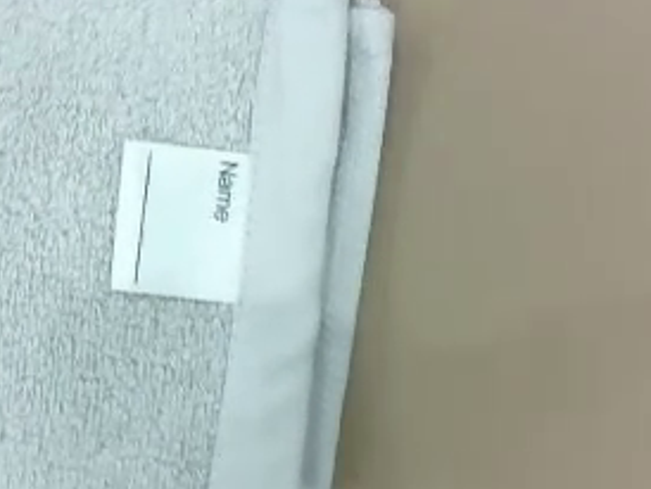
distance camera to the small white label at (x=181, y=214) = 7.0 in.
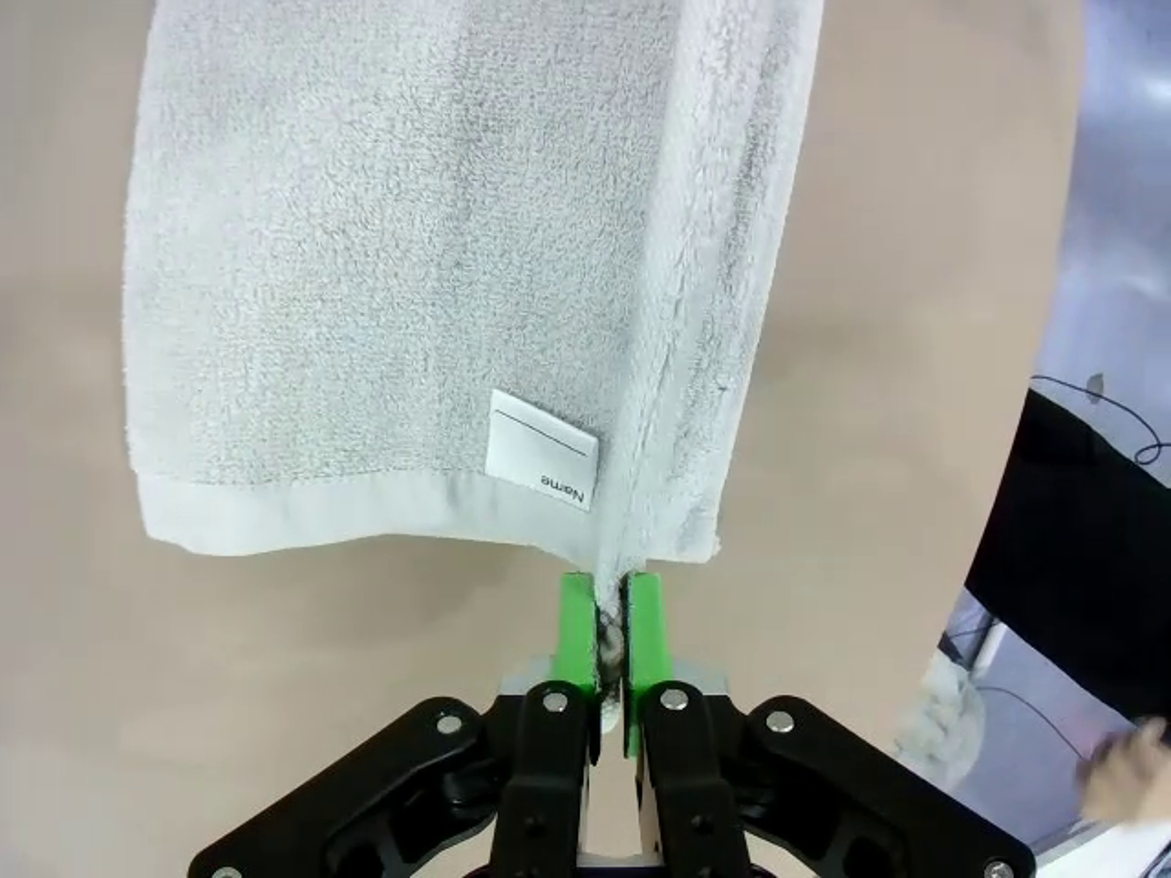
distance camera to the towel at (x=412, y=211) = 5.6 in.
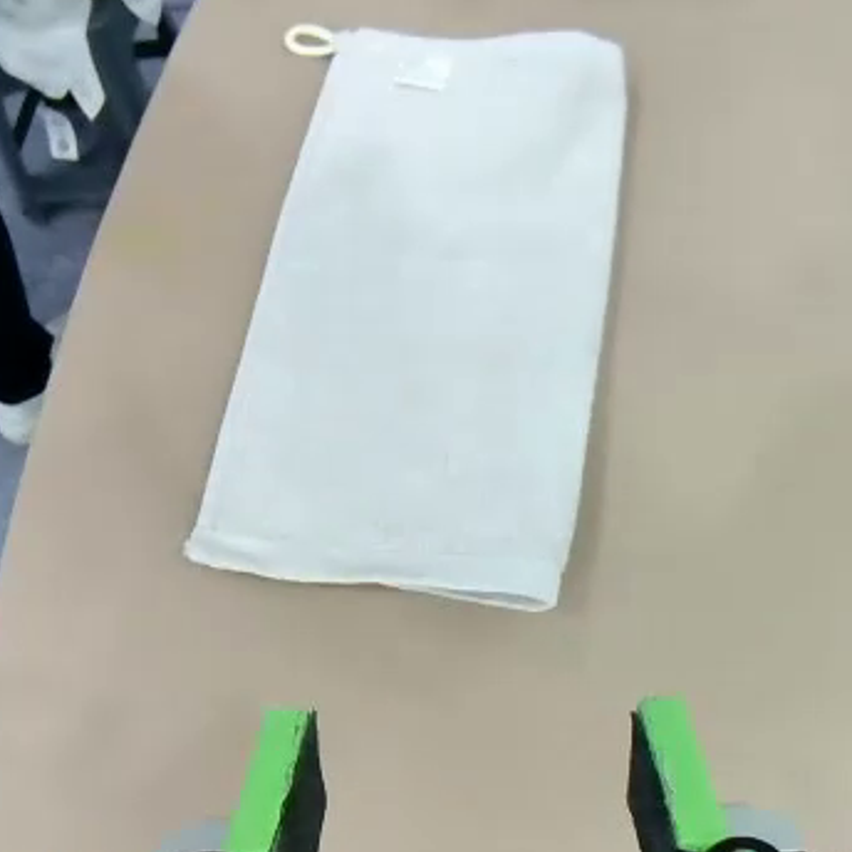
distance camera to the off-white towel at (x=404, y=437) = 17.0 in.
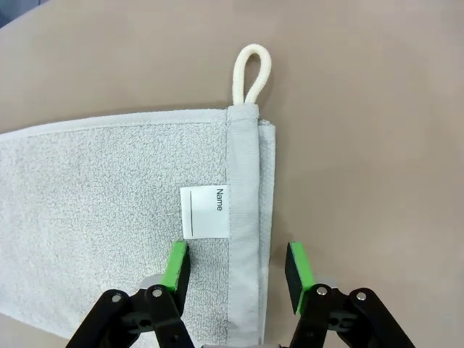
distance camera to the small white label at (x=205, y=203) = 5.8 in.
